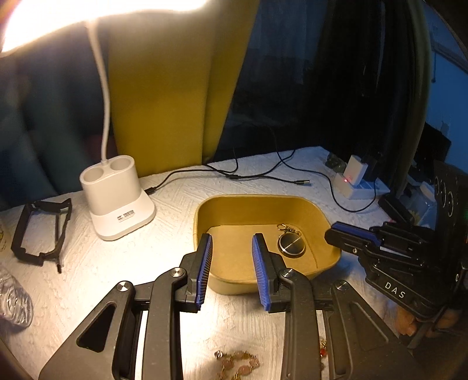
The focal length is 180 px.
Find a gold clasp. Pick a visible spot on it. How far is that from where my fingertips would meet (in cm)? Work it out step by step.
Where the fingertips would meet: at (231, 238), depth ≈ 13.1 cm
Gold clasp: at (288, 228), depth ≈ 25.2 cm
Ahead = object depth − fingertip depth = 25.2 − 13.1 = 12.1 cm
Right of the fingertips ≈ 8.4 cm
Down from the fingertips ≈ 2.1 cm
Distance = √(ahead² + right² + down²) = √(12.1² + 8.4² + 2.1²) = 14.9 cm
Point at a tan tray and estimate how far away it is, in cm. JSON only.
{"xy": [202, 216], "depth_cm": 20.8}
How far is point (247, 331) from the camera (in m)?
0.143
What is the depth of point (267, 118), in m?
0.487
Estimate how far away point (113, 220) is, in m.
0.215
